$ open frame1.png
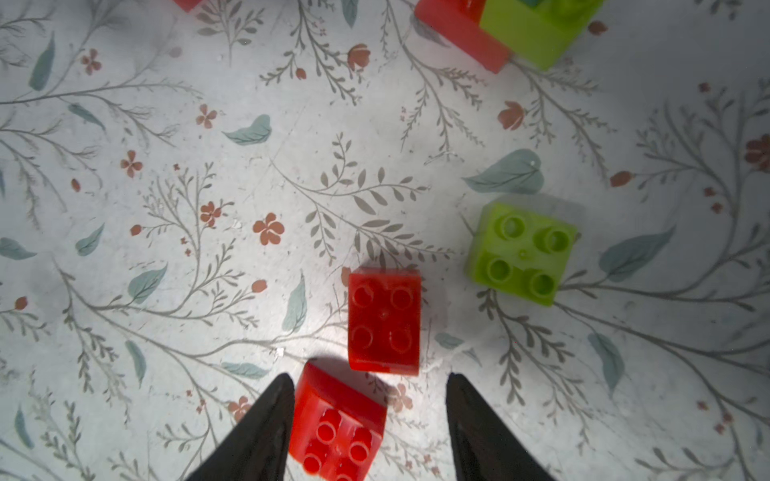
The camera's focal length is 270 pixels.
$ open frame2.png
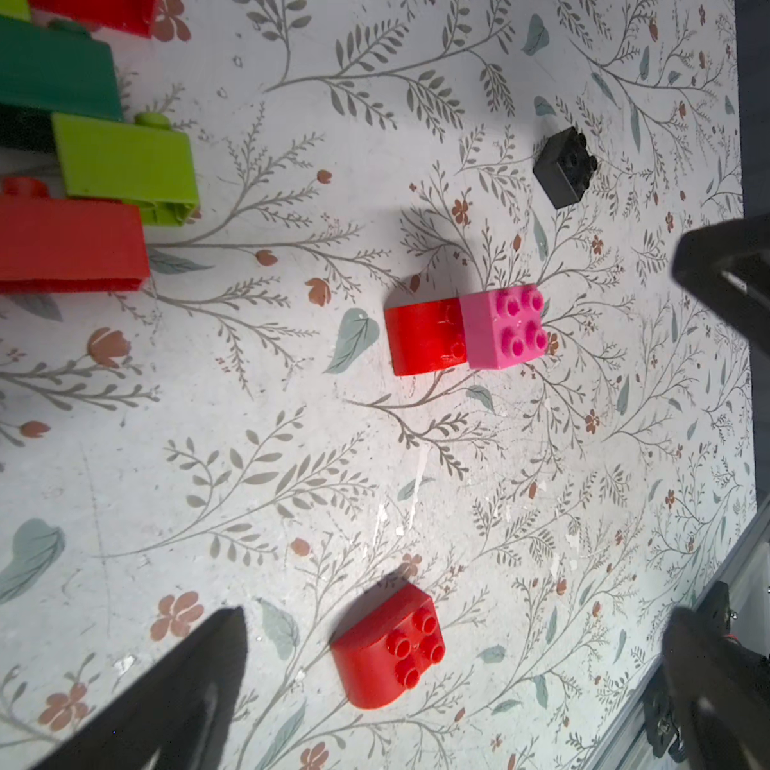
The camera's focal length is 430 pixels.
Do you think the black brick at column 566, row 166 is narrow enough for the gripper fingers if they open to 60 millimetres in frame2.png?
yep
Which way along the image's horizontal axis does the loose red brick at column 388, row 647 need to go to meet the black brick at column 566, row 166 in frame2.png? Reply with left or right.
right
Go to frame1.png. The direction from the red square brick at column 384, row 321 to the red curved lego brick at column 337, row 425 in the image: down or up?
down
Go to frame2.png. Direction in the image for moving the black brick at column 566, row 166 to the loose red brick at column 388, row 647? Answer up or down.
down
